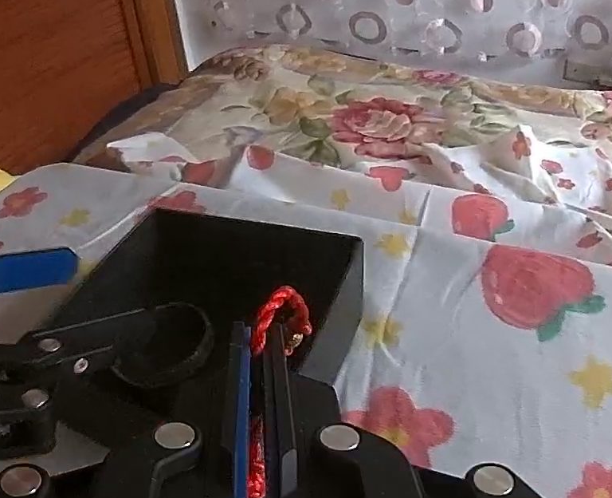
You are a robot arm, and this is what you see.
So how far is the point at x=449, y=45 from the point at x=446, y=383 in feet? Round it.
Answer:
6ft
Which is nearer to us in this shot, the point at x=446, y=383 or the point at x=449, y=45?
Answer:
The point at x=446, y=383
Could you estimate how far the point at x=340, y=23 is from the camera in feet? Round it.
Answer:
6ft
